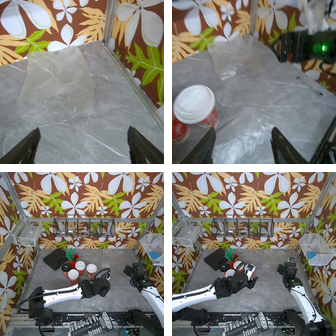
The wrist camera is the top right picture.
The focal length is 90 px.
distance from camera to the plastic carrier bags seen at (228, 61)? Use a full sentence. -> Seen from the camera, the plastic carrier bags seen at (228, 61) lies at a depth of 17.7in.
Is the plastic carrier bags seen at (228, 61) on the left or right of the gripper as seen in the photo? Use a full sentence. -> To grasp the plastic carrier bags seen at (228, 61), the jaws have to slide left.
